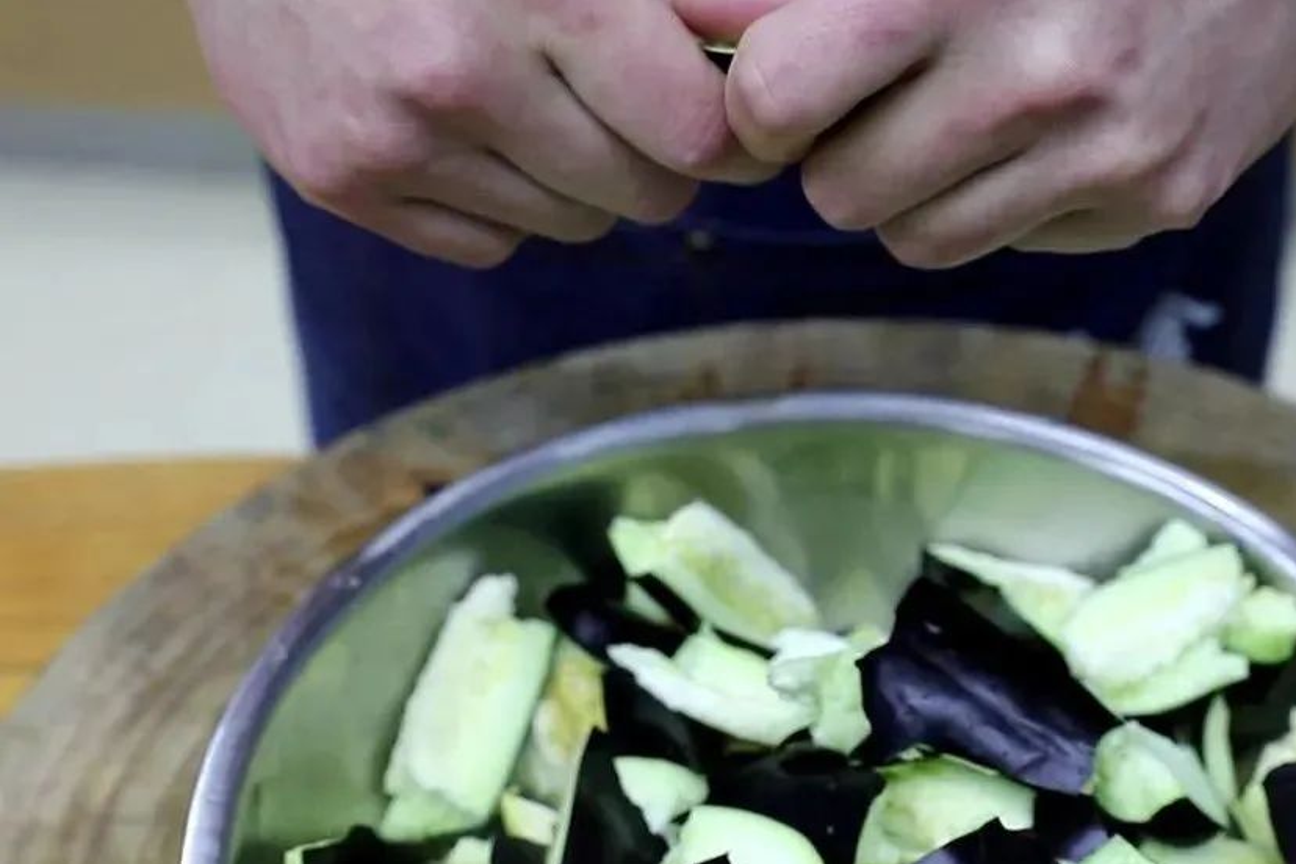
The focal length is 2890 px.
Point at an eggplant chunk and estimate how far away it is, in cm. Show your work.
Position in the image: (977, 695)
Opposite edges: (880, 648), (1093, 753)
Apparent span = sqrt((1093 - 880)^2 + (753 - 648)^2) = 237 px
Actual span ≈ 6.0 cm
Distance = focal length * actual span / apparent span = 2890 * 6.0 / 237 = 73.2 cm
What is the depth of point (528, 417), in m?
0.87
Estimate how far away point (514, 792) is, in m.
0.77
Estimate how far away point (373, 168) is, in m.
0.70
